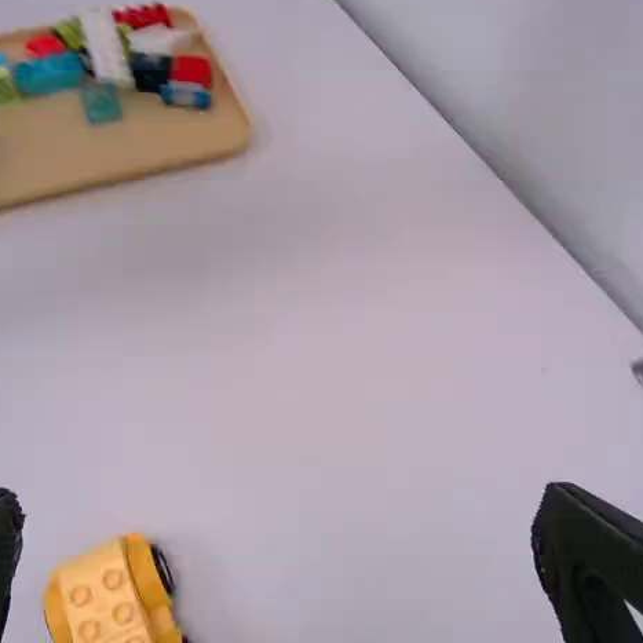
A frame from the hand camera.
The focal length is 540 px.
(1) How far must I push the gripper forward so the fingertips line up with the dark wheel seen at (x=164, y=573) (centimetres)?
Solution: about 12.4cm
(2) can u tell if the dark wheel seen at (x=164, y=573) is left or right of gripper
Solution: left
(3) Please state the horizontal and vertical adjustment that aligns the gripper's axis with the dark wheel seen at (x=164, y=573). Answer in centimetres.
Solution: left 6.1cm, down 17.0cm
